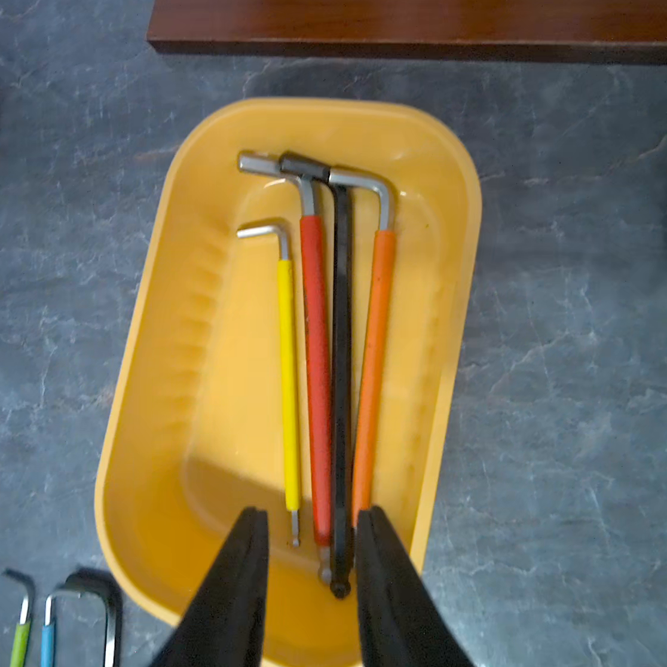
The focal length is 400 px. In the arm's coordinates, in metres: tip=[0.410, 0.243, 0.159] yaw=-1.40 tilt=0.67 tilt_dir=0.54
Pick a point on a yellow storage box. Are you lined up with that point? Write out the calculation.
Yellow storage box: pixel (140, 391)
Where the gripper would land, going straight down: (373, 444)
Gap right in the picture ≈ -0.122 m
Gap up in the picture ≈ 0.027 m
Picture right, in the arm's axes = (cos(yaw), sin(yaw)) = (cos(-1.40), sin(-1.40)) = (0.170, -0.985)
Picture up, in the arm's axes = (-sin(yaw), cos(yaw)) = (0.985, 0.170)
Move = gap right · picture right + gap up · picture up = -0.122 · (0.170, -0.985) + 0.027 · (0.985, 0.170) = (0.006, 0.125) m
Target = tip + move = (0.410, 0.243) + (0.006, 0.125) = (0.416, 0.368) m
Distance to move = √(0.006² + 0.125²) = 0.125 m
Lined up (within 0.02 m)? 0.125 ≥ 0.02, so no
